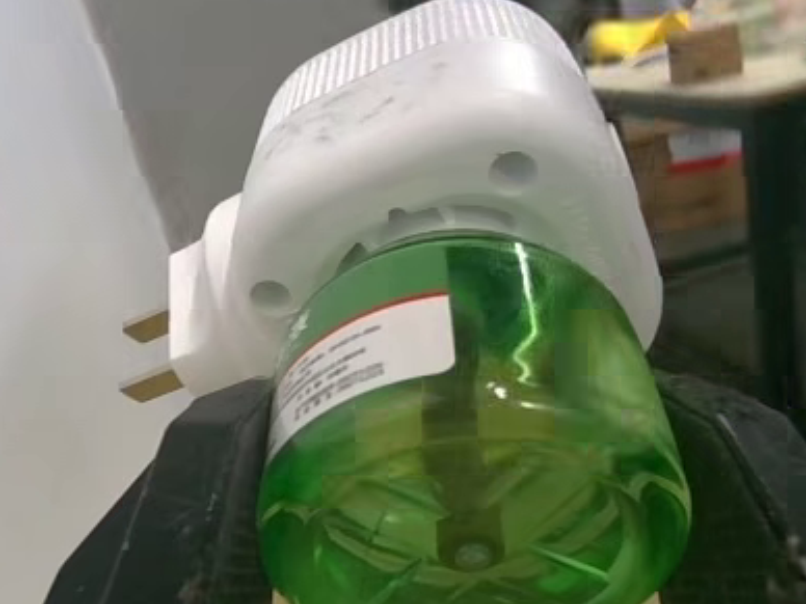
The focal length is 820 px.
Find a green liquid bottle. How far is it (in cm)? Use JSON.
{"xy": [474, 497], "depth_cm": 7.2}
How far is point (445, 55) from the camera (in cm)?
9.7
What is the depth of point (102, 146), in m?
0.60
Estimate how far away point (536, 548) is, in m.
0.08
